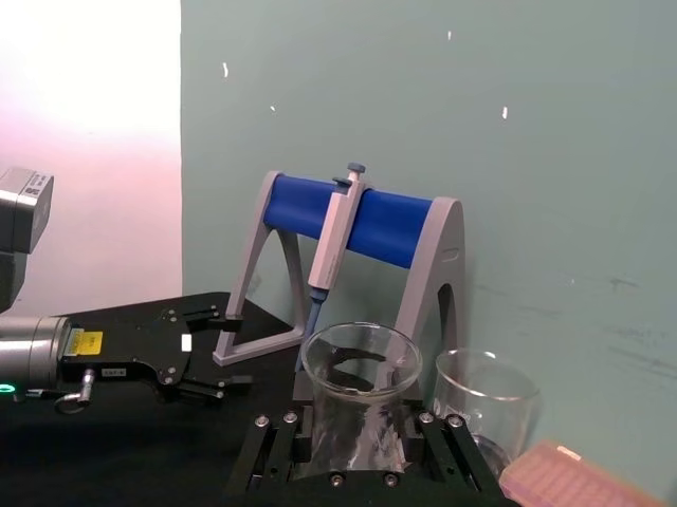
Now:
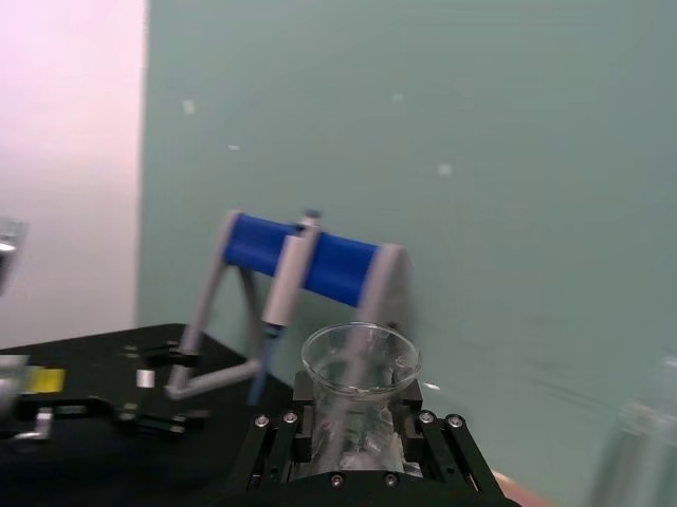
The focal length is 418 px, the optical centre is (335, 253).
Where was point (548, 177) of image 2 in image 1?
[635, 113]
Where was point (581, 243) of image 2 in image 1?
out of view
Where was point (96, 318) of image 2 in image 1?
[144, 287]
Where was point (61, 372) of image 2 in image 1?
[102, 334]
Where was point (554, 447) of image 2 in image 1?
[634, 422]
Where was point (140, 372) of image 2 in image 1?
[183, 336]
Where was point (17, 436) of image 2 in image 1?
[64, 397]
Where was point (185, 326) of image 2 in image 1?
[228, 295]
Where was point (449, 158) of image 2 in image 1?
[510, 100]
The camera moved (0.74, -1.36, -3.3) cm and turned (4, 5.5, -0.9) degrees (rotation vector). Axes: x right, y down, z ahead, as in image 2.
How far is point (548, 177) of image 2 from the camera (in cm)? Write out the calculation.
Same point in image 1: (635, 113)
Lens distortion: small
With the camera's turn undone = (635, 113) rotated by (-4, -5.5, 0.9) degrees = (575, 156)
Parallax in x = 575 - 548 = 27 px
Pixels from centre = 575 - 335 = 240 px
Depth = (focal length * move right - pixels from centre * move ahead) / parallax = (418 * 0.74 - 240 * (-3.3)) / 27 = (309.32 - (-792)) / 27 = 1101.32 / 27 = 40.8 cm
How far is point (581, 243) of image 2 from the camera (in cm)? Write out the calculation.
Same point in image 1: out of view, so can't triangulate
Estimated depth ~ 38.2 cm
